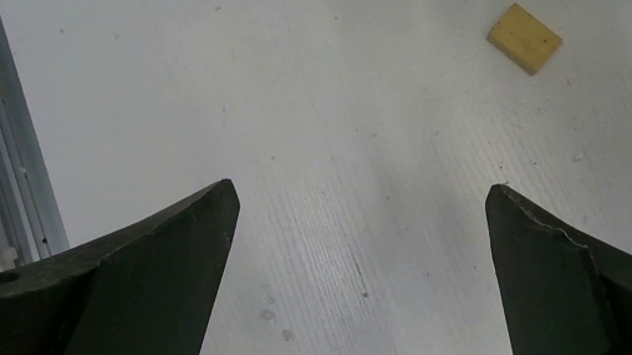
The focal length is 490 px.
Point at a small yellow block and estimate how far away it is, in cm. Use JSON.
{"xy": [520, 35], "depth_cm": 25.1}
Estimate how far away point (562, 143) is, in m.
0.254
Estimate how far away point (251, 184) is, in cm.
27.3
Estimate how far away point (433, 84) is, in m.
0.266
